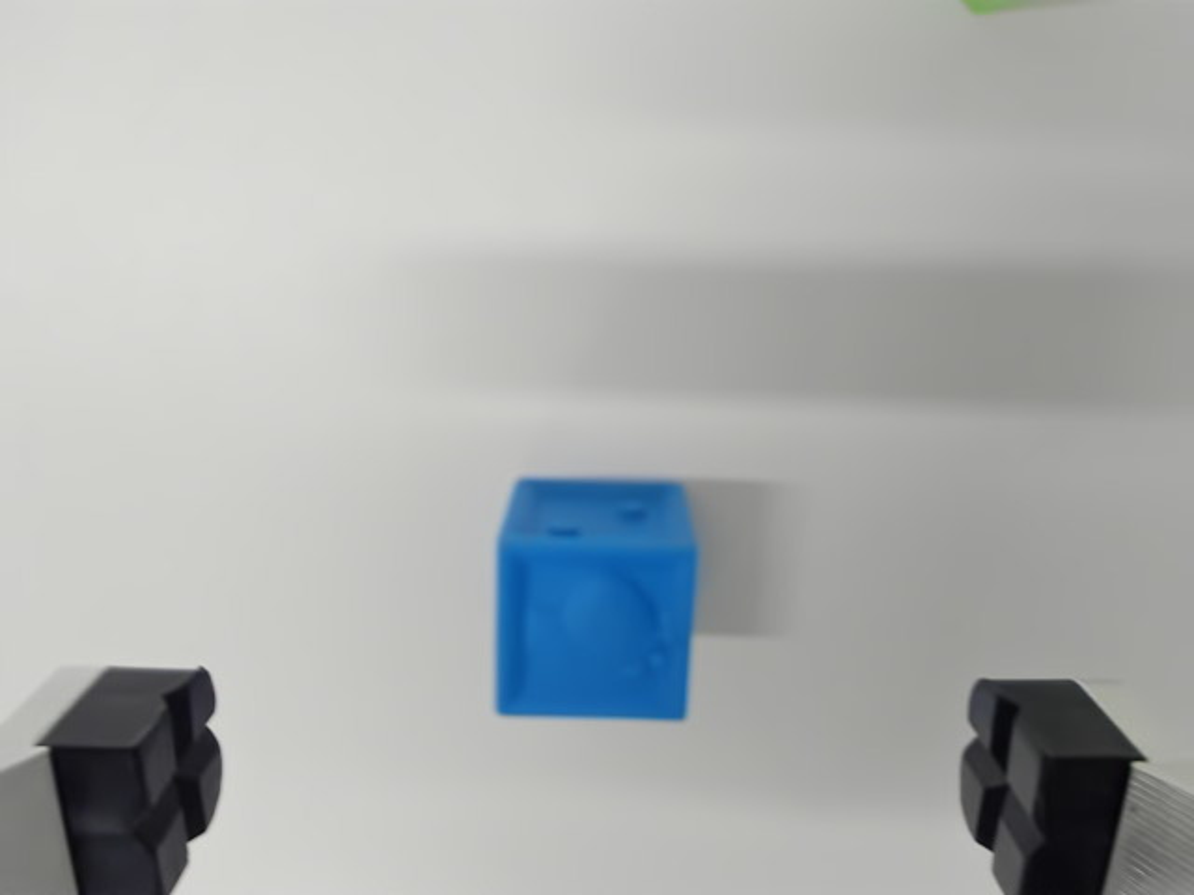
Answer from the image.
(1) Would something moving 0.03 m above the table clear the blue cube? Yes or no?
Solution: No
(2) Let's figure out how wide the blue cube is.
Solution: Roughly 0.052 m
